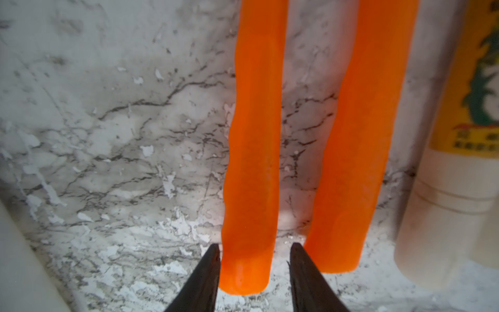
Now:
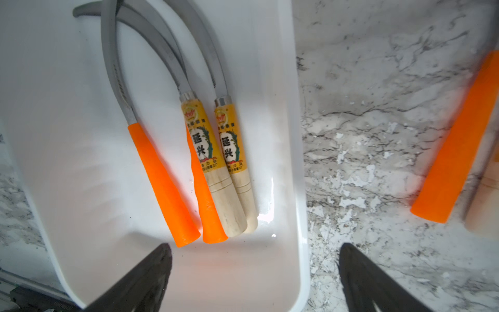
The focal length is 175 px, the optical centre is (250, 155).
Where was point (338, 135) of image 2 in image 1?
[146, 150]
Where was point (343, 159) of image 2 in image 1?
[175, 189]
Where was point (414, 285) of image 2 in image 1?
out of view
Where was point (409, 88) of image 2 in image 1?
[238, 20]
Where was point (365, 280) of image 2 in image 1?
on the gripper
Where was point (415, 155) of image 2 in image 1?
[294, 158]
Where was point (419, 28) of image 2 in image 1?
out of view
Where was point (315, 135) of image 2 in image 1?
[107, 158]
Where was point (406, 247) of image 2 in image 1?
hidden
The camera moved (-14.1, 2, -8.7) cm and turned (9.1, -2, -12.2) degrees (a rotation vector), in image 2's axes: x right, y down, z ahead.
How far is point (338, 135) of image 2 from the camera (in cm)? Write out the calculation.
In image 1: (146, 150)
Lens distortion: small
Without the rotation = (146, 150) rotated by (-9.1, 2, 12.2) degrees = (155, 157)
Disparity in x = 155 − 338 = -183 px
Pixels from centre = 155 − 250 = -95 px
Depth = (focal length × move right − pixels from centre × move ahead) / disparity = (175 × (-14.1) − (-95) × (-8.7)) / (-183) = (-2467.5 − 826.5) / (-183) = -3294 / (-183) = 18.0 cm
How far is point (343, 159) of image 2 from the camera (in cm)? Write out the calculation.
In image 1: (175, 189)
Lens distortion: small
Without the rotation = (175, 189) rotated by (-9.1, 2, 12.2) degrees = (171, 201)
Disparity in x = 171 − 343 = -172 px
Pixels from centre = 171 − 250 = -79 px
Depth = (focal length × move right − pixels from centre × move ahead) / disparity = (175 × (-14.1) − (-79) × (-8.7)) / (-172) = (-2467.5 − 687.3) / (-172) = -3154.8 / (-172) = 18.3 cm
